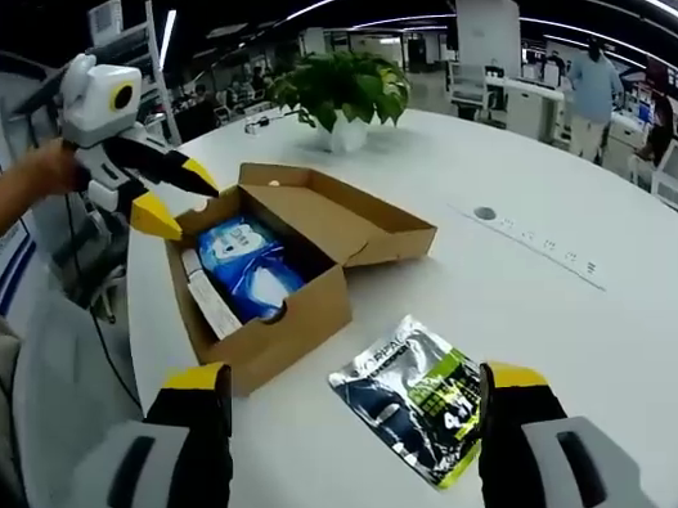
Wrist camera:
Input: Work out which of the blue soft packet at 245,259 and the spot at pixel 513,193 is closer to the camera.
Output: Weighing the blue soft packet at 245,259 against the spot at pixel 513,193 for camera distance, the nearer is the blue soft packet at 245,259.
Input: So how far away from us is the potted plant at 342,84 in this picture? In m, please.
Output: Measured from the camera, the potted plant at 342,84 is 0.558 metres away.
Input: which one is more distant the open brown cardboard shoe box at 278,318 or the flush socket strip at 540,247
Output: Comparing how far the open brown cardboard shoe box at 278,318 and the flush socket strip at 540,247 are from the camera, the farther is the flush socket strip.
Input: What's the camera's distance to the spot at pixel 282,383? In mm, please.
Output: The z-distance from the camera to the spot at pixel 282,383 is 259 millimetres.
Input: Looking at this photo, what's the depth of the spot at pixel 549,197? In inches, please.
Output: The range from the camera to the spot at pixel 549,197 is 17.0 inches.
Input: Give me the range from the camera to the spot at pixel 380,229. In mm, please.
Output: The spot at pixel 380,229 has a depth from the camera of 400 millimetres.
